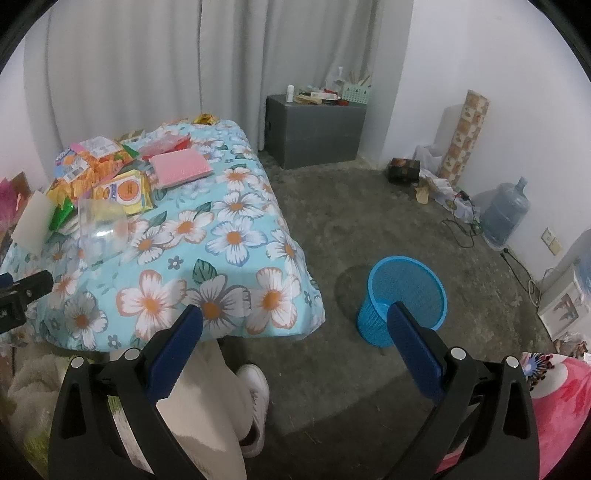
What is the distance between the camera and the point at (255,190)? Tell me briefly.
The point at (255,190) sits 32.0 cm from the camera.
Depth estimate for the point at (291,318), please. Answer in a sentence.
The point at (291,318) lies at roughly 21.7 cm from the camera.
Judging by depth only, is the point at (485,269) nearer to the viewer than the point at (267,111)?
Yep.
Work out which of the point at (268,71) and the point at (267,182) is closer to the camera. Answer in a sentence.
Looking at the point at (268,71) and the point at (267,182), the camera sits closer to the point at (267,182).
